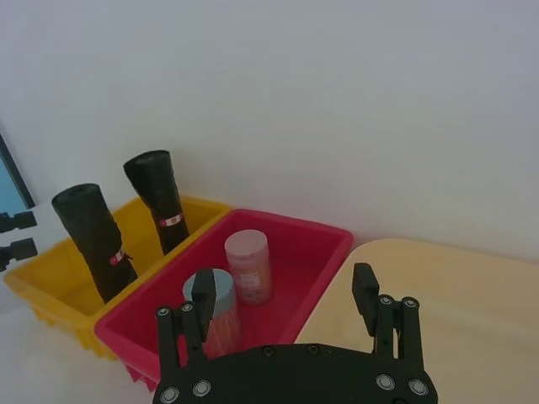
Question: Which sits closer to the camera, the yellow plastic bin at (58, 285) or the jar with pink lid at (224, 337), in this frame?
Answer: the jar with pink lid

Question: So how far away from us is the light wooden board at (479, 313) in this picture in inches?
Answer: 13.5 in

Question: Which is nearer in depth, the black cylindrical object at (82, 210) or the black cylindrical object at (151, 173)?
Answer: the black cylindrical object at (82, 210)

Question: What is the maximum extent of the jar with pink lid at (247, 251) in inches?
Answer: 3.5 in

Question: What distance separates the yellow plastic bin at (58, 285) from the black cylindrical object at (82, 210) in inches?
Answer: 6.4 in

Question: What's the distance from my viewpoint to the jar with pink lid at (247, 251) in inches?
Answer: 14.4 in

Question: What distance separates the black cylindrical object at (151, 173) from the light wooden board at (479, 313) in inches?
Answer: 16.0 in

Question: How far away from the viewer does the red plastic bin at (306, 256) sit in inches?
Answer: 17.2 in

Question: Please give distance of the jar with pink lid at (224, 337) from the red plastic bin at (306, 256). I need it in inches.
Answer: 6.2 in

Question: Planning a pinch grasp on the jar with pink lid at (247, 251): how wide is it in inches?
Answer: 1.8 in

